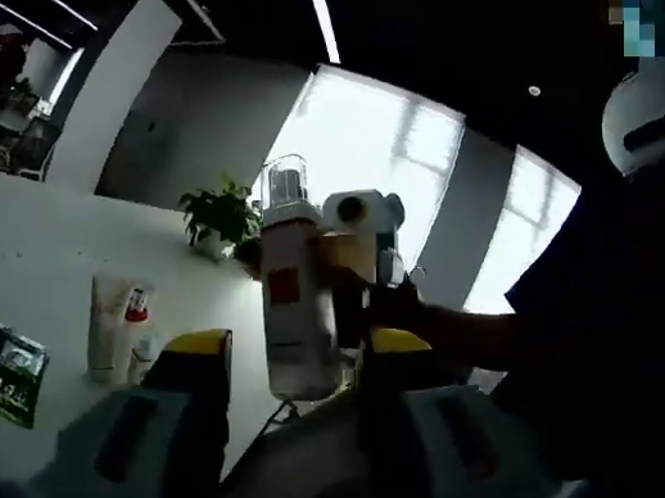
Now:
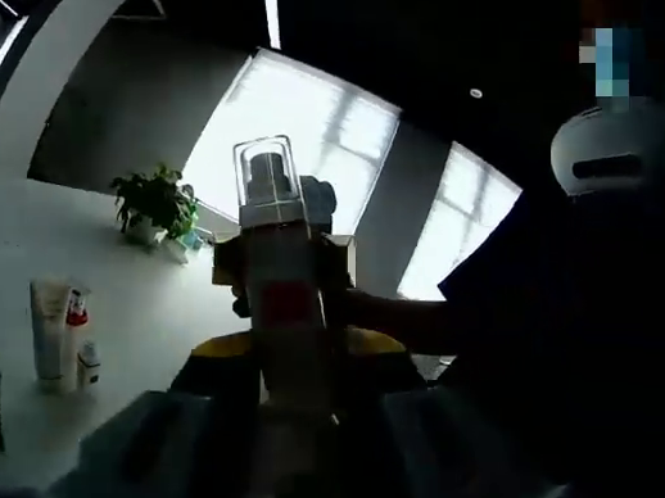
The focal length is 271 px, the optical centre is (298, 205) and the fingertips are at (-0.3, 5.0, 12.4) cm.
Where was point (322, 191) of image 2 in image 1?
[386, 203]
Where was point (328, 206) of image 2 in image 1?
[391, 217]
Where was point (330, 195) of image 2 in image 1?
[396, 207]
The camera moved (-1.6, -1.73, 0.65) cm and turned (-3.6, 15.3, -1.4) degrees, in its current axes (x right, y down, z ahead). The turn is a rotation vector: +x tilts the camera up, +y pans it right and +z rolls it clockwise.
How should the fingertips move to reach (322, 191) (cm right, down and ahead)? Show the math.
Match in image 1: (386, 203)
Lens distortion: too large to triangulate
Estimated depth ≈ 25.3 cm
Right of the camera = (x - centre x) · depth / focal length = (322 - 298) · 25.3 / 271 = 2.2 cm
Down from the camera = (y - centre y) · depth / focal length = (191 - 205) · 25.3 / 271 = -1.3 cm
From the fingertips = (right, down, depth) - fingertips = (2.2, -1.3, 25.3) - (-0.3, 5.0, 12.4) = (2.5, -6.3, 12.9) cm
Between the fingers? no
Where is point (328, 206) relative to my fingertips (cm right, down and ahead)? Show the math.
Match in image 1: (391, 217)
Lens distortion: too large to triangulate
Estimated depth ≈ 24.4 cm
Right of the camera = (x - centre x) · depth / focal length = (328 - 298) · 24.4 / 271 = 2.7 cm
Down from the camera = (y - centre y) · depth / focal length = (206 - 205) · 24.4 / 271 = 0.1 cm
From the fingertips = (right, down, depth) - fingertips = (2.7, 0.1, 24.4) - (-0.3, 5.0, 12.4) = (3.0, -4.9, 12.0) cm
Between the fingers? no
